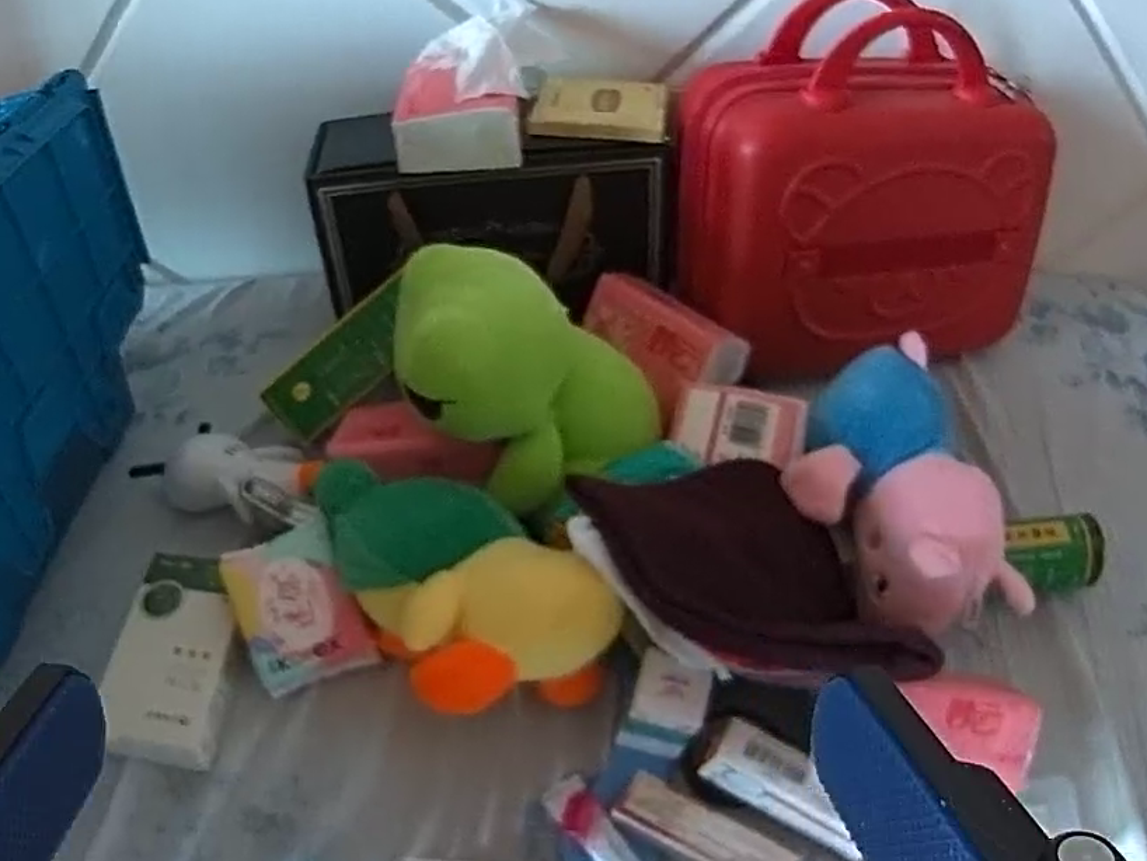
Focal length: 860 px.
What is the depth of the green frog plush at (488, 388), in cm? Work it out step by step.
Actual size ~ 10.3 cm
Opposite edges: (441, 430), (568, 318)
Apparent size = sqrt((568 - 441)**2 + (430 - 318)**2) = 169 px
Depth = focal length * actual size / apparent size = 860 * 10.3 / 169 = 52.4 cm
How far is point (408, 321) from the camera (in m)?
0.51
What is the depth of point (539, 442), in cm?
53.1
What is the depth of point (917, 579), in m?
0.43
